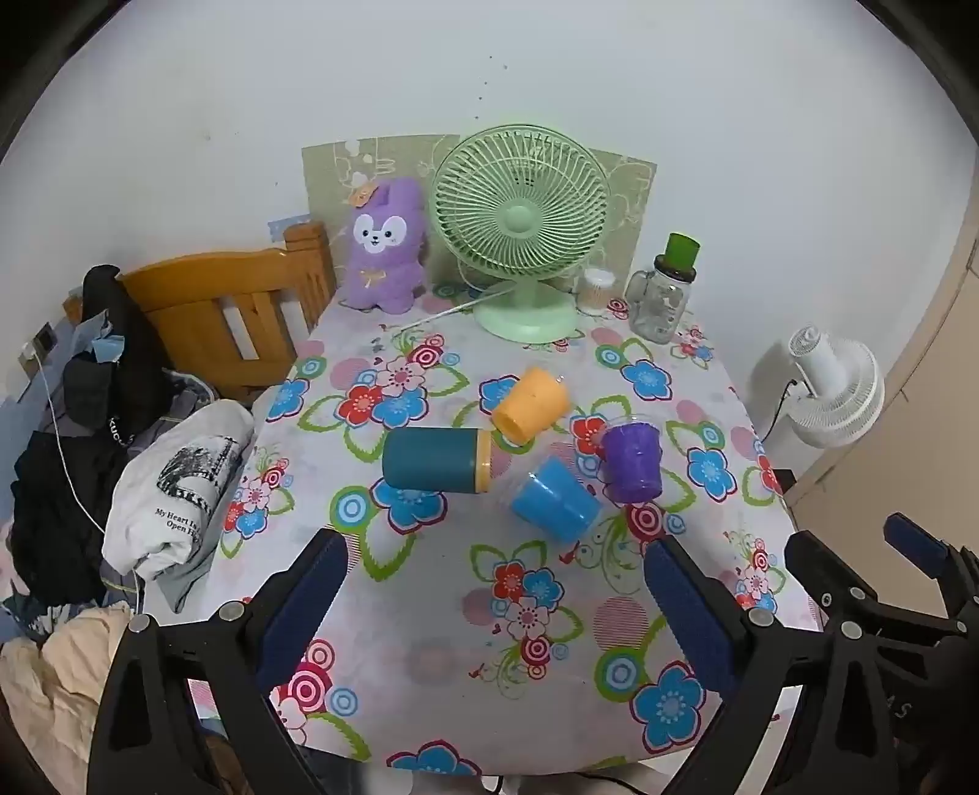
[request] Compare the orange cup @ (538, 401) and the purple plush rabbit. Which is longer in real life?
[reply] The purple plush rabbit
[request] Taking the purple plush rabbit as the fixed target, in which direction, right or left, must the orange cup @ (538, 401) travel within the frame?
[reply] Left
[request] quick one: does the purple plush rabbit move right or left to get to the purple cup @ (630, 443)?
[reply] Right
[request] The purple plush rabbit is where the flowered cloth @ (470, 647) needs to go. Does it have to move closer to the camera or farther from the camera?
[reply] Farther
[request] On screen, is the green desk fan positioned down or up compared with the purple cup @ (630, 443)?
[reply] Up
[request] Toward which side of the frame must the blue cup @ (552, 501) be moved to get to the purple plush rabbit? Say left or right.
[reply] Left
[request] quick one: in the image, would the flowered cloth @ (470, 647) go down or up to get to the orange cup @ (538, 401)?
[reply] Up
